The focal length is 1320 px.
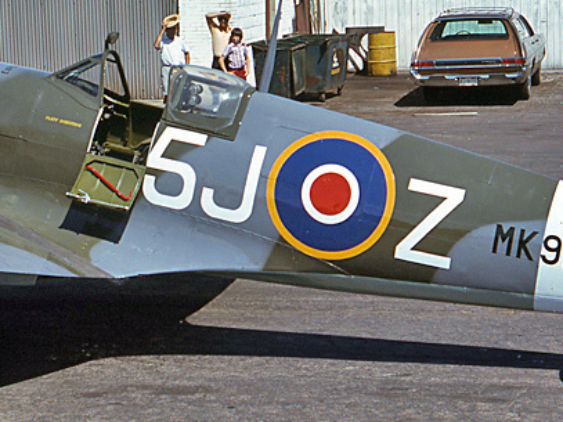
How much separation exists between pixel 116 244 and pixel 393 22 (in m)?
24.5

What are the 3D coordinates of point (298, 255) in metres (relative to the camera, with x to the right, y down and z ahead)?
(0.11, 0.30, 9.23)

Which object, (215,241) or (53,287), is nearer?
(215,241)

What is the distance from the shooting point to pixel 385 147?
915cm

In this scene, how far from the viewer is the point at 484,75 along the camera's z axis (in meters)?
25.6

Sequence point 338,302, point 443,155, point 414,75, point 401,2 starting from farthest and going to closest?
point 401,2, point 414,75, point 338,302, point 443,155

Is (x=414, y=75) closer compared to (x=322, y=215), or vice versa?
(x=322, y=215)

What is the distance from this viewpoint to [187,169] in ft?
31.0

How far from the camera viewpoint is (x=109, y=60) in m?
10.2

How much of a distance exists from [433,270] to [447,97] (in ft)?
61.5

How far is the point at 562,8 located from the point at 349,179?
2485 cm

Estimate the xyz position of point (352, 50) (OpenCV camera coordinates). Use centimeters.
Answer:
(173, -396, 3258)

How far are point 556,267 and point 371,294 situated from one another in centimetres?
125

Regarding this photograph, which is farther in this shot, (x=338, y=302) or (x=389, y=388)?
(x=338, y=302)

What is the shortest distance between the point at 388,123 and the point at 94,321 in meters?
13.0

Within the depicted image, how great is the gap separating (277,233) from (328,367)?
1.08m

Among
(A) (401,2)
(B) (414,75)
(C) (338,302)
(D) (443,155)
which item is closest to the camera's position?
(D) (443,155)

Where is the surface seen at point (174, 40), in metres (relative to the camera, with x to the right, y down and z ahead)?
(-1.54, -2.47, 18.99)

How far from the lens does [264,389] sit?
30.0 feet

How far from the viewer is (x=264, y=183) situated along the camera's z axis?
30.5ft

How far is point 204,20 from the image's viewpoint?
26.6 meters

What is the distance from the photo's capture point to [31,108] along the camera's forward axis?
9779 mm

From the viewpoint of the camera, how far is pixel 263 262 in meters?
9.30
